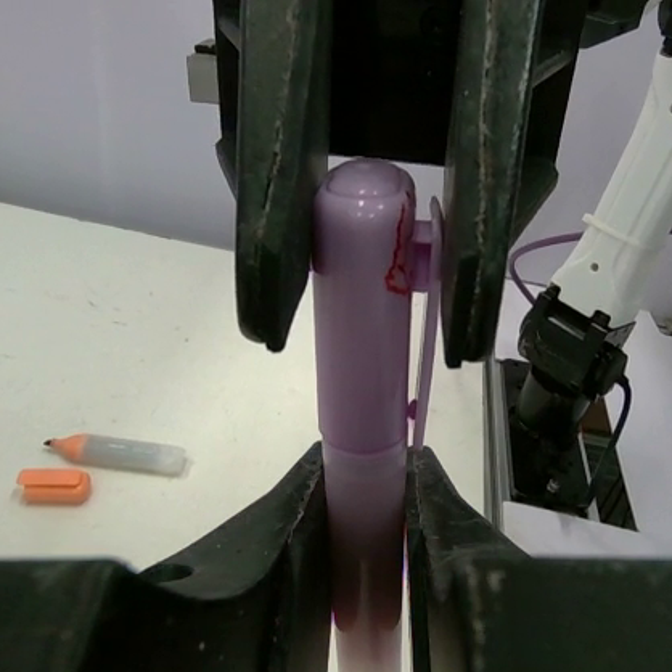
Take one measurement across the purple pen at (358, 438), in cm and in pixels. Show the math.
Real span ≈ 1.5 cm
Edges: (322, 438), (405, 440)
Span in the image = sqrt((405 - 322)^2 + (440 - 438)^2) = 83 px
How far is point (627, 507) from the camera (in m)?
0.562
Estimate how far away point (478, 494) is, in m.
0.534
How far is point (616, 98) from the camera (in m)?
0.703
